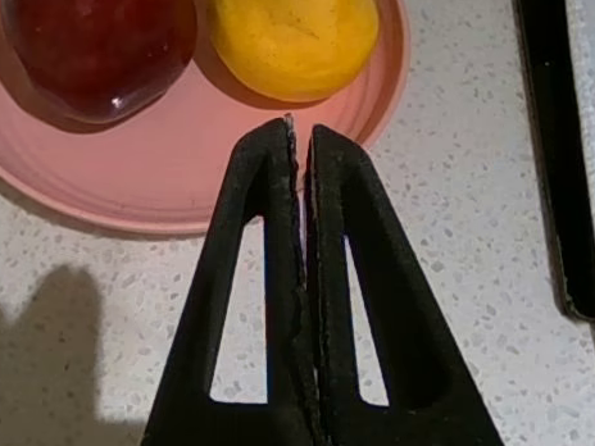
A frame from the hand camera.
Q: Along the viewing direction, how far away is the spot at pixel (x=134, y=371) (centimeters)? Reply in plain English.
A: I'd say 30.6 centimeters.
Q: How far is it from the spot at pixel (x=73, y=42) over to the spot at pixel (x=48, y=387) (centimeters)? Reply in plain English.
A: I get 12.6 centimeters.
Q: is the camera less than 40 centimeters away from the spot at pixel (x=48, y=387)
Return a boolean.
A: True
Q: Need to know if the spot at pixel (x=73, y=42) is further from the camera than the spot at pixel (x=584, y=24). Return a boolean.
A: False
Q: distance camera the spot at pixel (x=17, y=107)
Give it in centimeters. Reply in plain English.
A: The camera is 34.1 centimeters from the spot at pixel (x=17, y=107).
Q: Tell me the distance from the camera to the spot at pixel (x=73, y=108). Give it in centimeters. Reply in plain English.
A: About 31.4 centimeters from the camera.
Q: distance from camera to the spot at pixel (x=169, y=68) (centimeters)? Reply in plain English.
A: It's 31.8 centimeters away.
